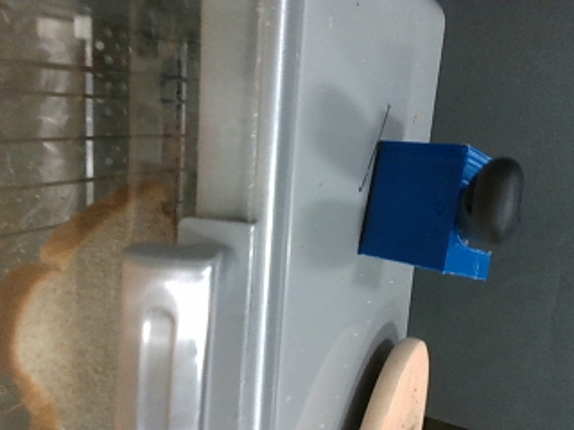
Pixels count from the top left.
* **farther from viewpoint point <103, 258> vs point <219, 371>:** Point <103, 258>.
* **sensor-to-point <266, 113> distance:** 0.156 meters.
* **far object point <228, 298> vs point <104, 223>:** Point <104, 223>.
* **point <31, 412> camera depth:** 0.218 meters.
